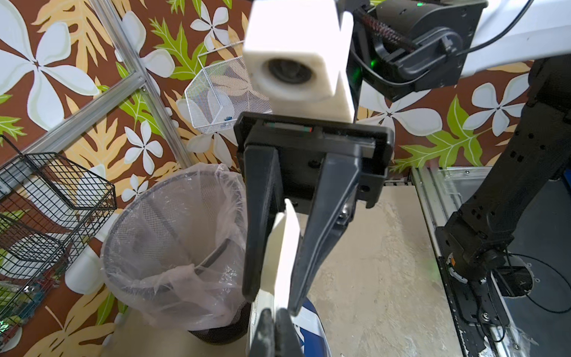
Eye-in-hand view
Between the surface at 479,64 and the surface at 81,25, which is nearer the lens?
(a) the surface at 81,25 (b) the surface at 479,64
b
Between the surface at 45,170 and the surface at 375,131, which is nearer the lens?
(a) the surface at 45,170 (b) the surface at 375,131
b
Between the surface at 348,156 and the surface at 23,317, which is nearer the lens?
(a) the surface at 23,317 (b) the surface at 348,156
b
So how far is the surface at 22,35 from the surface at 81,25?
(a) 6.4 cm (b) 13.6 cm
b
